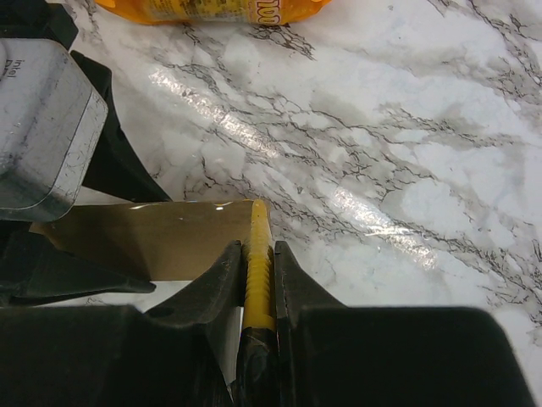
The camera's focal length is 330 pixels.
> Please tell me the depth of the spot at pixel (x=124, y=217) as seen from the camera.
21.1 centimetres.
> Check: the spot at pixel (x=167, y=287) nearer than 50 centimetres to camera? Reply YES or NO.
YES
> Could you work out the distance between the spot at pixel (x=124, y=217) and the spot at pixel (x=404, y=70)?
roughly 26.1 centimetres
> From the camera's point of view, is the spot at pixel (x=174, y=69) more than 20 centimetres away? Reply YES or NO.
YES
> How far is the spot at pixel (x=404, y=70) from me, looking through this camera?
It's 29.5 centimetres away.
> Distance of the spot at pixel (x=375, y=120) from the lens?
Roughly 29.7 centimetres.
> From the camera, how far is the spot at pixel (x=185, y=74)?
Around 30.4 centimetres.
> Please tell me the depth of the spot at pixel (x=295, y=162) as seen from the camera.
30.2 centimetres or so.
